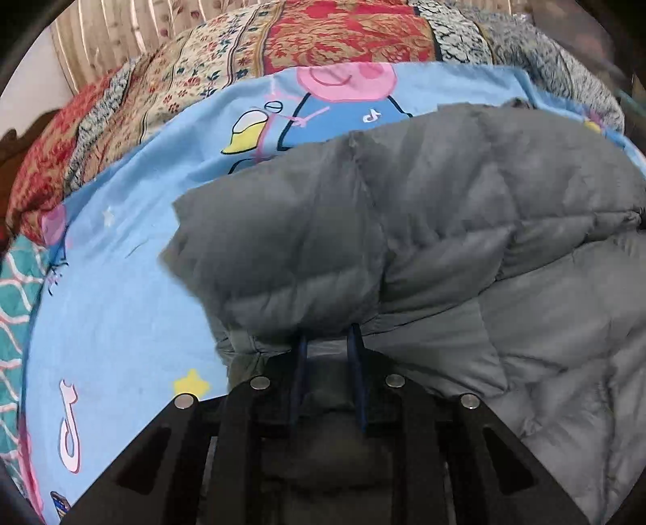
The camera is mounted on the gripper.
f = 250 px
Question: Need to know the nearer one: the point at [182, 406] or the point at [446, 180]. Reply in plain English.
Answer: Looking at the point at [182, 406] and the point at [446, 180], the camera sits closer to the point at [182, 406].

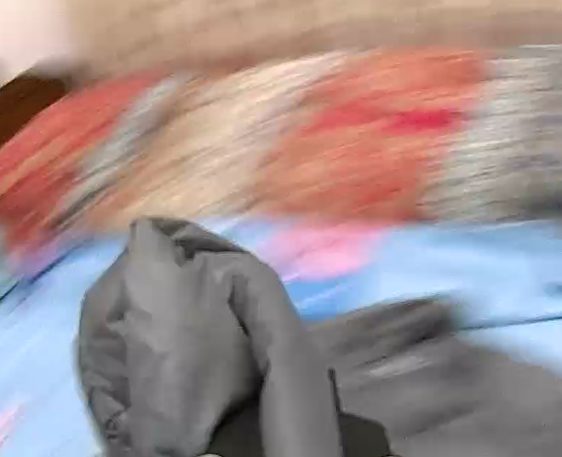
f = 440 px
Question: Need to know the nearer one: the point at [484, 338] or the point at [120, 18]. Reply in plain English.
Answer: Looking at the point at [484, 338] and the point at [120, 18], the camera sits closer to the point at [484, 338].

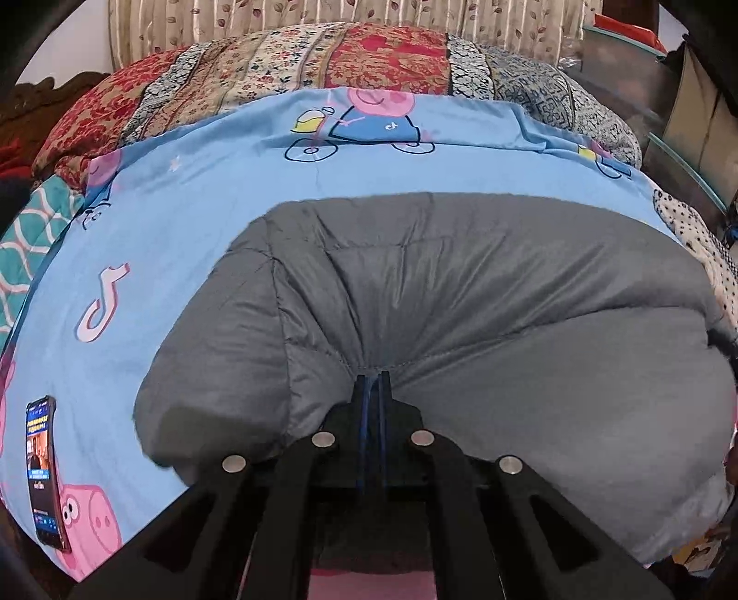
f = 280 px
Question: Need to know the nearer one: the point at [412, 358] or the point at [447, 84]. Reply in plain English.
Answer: Looking at the point at [412, 358] and the point at [447, 84], the camera sits closer to the point at [412, 358].

